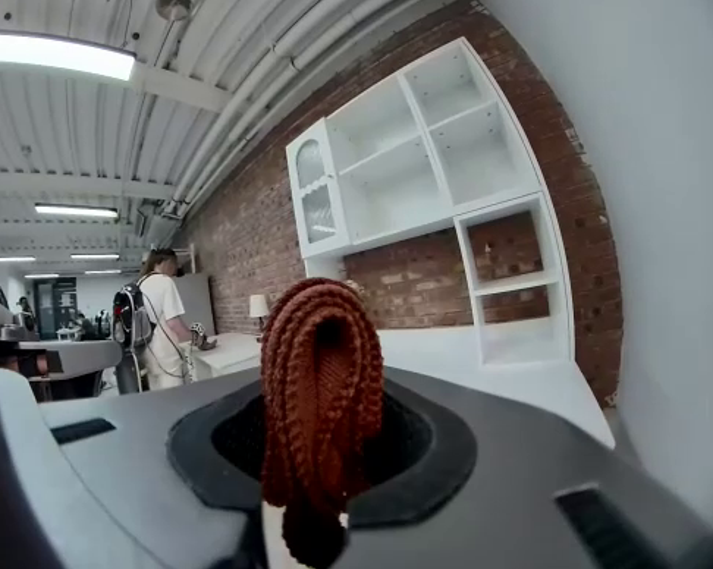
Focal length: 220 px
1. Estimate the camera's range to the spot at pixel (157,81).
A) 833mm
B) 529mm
A
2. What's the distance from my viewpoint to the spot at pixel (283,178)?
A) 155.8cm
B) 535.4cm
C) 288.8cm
A
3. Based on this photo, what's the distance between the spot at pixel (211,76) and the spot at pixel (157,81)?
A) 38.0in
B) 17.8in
B
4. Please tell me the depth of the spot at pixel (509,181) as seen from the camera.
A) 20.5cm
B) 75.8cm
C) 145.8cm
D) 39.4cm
B
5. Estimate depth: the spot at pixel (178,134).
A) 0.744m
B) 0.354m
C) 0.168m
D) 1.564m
D
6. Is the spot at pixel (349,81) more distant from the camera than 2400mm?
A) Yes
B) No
B
